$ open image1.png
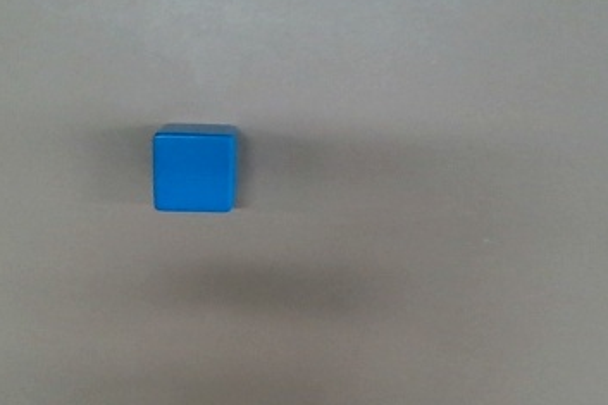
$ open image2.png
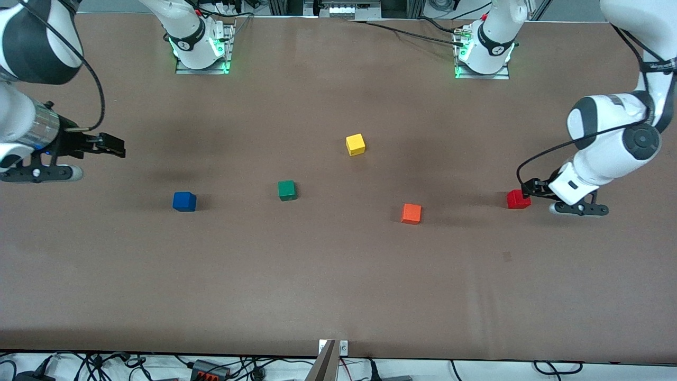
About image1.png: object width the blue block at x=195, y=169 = 5.3 centimeters.
